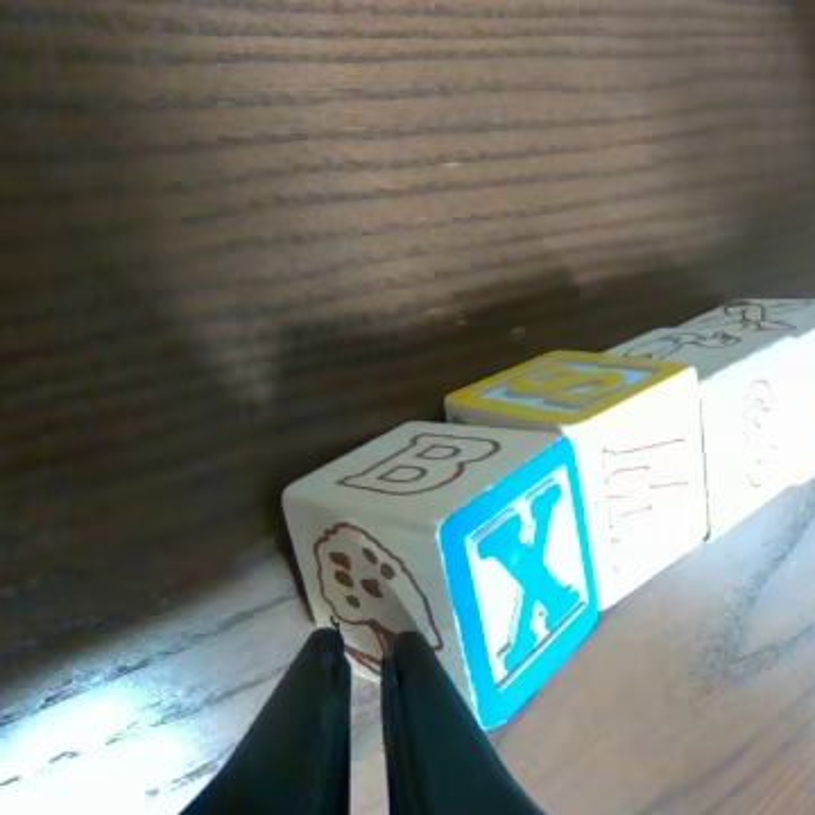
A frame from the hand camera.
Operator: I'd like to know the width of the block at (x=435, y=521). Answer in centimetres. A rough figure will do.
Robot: The span of the block at (x=435, y=521) from edge to edge is 4 cm.
